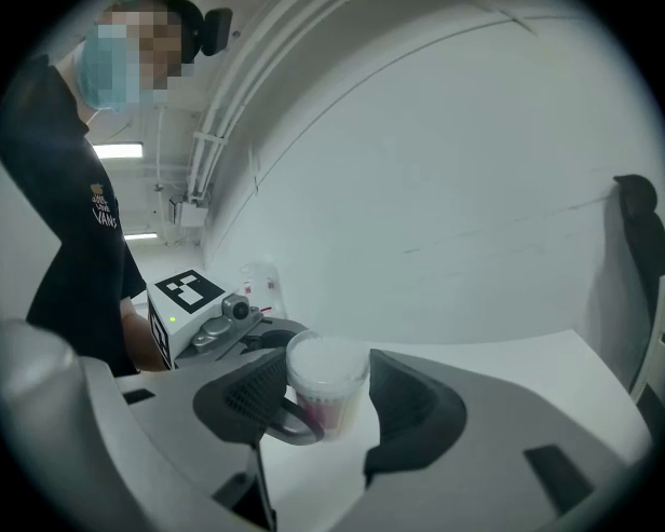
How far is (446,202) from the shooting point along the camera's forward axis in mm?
569

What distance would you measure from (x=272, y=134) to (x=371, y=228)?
4.853ft

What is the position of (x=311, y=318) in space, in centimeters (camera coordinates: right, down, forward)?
(-15.8, 39.7, 118.0)

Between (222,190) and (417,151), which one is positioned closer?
(417,151)

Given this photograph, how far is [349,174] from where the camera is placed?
0.85 metres

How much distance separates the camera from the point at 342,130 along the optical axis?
83.5 cm

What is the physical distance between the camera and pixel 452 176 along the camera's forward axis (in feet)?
1.75

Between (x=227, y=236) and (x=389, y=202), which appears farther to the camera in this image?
(x=227, y=236)

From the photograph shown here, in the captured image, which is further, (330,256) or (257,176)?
(257,176)

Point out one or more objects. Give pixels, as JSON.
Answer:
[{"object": "white lid", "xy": [327, 363]}]

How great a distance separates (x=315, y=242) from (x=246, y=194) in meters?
1.32

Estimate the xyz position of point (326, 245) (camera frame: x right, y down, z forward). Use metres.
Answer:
(-0.037, -0.128, 1.008)

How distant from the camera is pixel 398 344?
499mm

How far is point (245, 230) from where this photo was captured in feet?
5.91

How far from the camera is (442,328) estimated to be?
24.33 inches

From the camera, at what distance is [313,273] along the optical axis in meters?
1.11

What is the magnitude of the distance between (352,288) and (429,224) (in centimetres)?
51.5

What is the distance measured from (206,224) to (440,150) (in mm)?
4604
